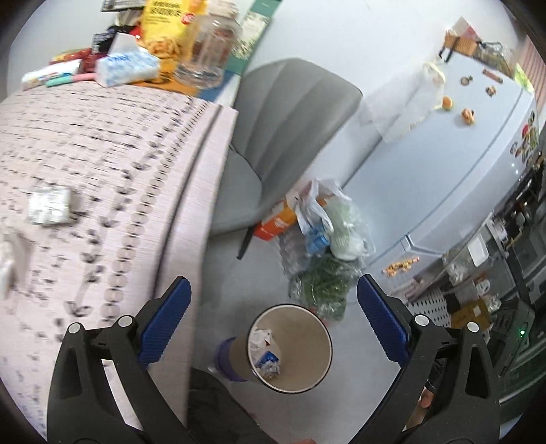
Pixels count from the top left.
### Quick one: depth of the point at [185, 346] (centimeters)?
approx. 11.8 centimeters

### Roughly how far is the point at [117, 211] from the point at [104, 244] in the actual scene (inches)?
approx. 1.3 inches

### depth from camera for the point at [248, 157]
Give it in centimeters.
approx. 81.8 centimeters

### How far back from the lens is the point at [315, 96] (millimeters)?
approx. 589 millimeters

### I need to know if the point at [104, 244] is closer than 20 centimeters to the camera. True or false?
true

